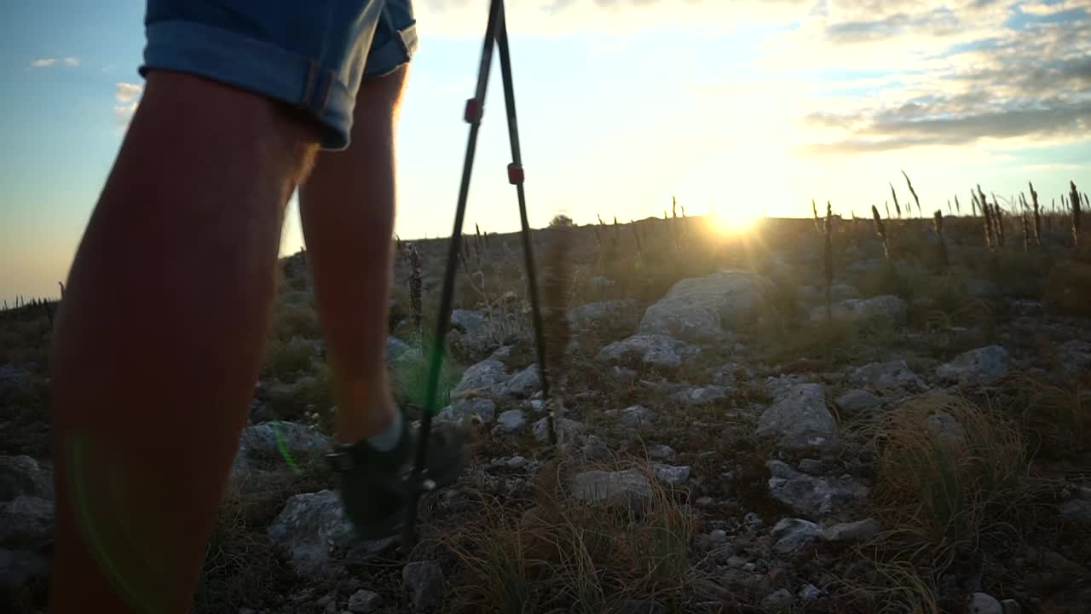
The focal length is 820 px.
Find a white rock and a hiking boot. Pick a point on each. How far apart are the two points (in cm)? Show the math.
White rock: pixel (706, 307), depth ≈ 277.9 cm
Hiking boot: pixel (393, 475), depth ≈ 95.3 cm
Offset in the image plane ≈ 74.8 cm
Depth offset = 277.9 − 95.3 = 182.6 cm
Total distance = √(offset in the image plane² + depth offset²) = √(74.8² + 182.6²) = 197.3 cm
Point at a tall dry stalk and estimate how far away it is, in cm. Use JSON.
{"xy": [557, 318], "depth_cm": 153.3}
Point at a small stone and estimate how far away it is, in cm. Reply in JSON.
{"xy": [799, 419], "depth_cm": 151.4}
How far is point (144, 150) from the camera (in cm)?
57.1
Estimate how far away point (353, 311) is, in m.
0.913
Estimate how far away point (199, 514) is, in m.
0.580
